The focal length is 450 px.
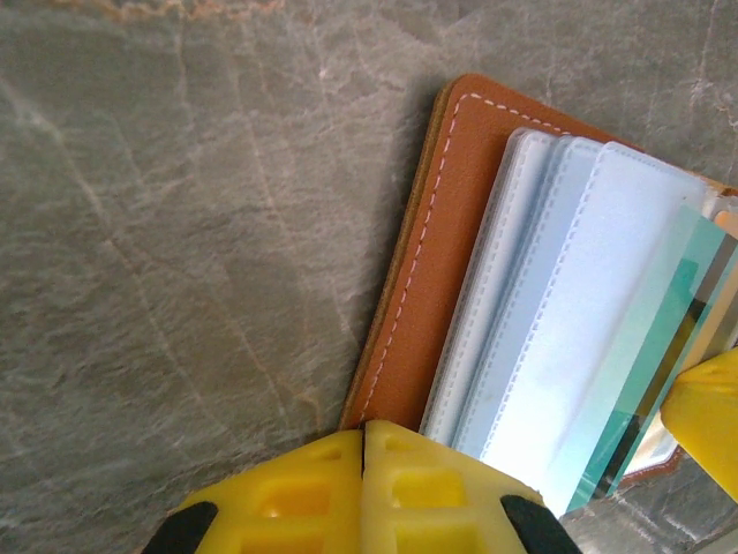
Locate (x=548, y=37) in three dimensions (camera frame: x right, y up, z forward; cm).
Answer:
(3.4, 4.4, 8.2)

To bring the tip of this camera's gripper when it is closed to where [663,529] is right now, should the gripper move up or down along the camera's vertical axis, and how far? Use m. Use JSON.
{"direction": "down", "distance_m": 0.084}

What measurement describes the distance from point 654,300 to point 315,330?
0.081 m

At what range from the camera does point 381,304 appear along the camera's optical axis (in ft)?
0.272

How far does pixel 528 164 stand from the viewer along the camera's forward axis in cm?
7.6

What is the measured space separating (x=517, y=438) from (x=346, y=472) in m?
0.044

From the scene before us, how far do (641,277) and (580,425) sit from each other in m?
0.039

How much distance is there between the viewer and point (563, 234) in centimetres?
7.8

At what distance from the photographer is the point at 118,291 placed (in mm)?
63

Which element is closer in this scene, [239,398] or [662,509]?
[239,398]

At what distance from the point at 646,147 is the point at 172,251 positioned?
0.352 feet

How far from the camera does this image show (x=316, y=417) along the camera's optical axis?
0.288 ft

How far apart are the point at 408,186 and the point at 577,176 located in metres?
0.028

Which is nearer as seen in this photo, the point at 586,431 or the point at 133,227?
the point at 133,227

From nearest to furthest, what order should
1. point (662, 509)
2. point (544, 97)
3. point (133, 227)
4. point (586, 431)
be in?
point (133, 227) < point (544, 97) < point (586, 431) < point (662, 509)

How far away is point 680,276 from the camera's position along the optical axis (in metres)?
0.108

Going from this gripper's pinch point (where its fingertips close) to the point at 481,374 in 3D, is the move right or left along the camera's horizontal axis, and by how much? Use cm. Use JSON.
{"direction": "right", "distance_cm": 2.2}

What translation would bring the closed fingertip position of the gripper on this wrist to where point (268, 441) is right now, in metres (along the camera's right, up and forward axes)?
(-0.019, 0.004, -0.009)

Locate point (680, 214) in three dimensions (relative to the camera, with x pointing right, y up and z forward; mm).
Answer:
(68, 14, 96)

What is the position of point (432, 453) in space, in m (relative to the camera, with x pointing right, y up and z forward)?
(0.012, -0.029, 0.076)

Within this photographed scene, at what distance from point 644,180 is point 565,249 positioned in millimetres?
21

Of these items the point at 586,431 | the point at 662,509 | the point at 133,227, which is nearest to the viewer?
the point at 133,227

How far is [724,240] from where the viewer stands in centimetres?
11.3

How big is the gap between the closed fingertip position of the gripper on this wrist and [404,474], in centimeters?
2.5

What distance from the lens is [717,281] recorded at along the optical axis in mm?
122

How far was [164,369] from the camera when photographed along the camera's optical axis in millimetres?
70
